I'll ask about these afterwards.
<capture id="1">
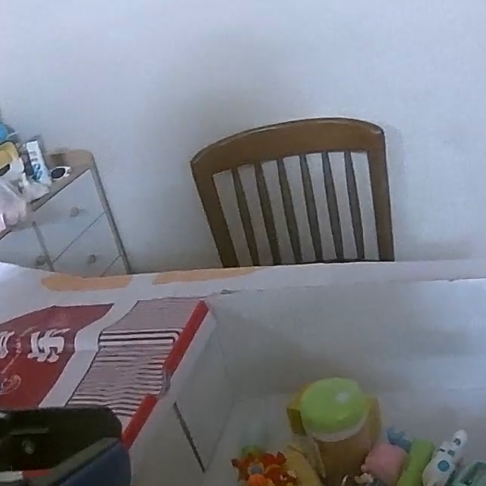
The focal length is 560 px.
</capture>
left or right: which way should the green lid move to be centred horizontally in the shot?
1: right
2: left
2
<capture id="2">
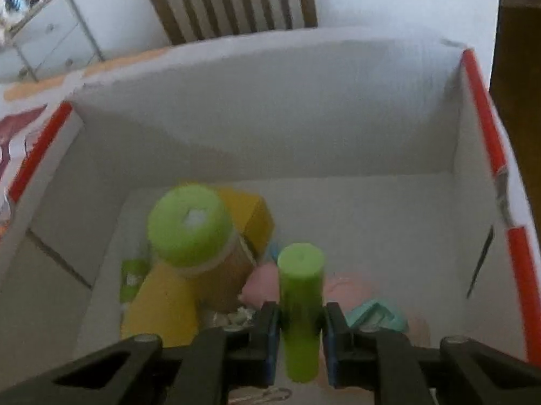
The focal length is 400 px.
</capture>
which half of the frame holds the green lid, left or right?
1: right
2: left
2
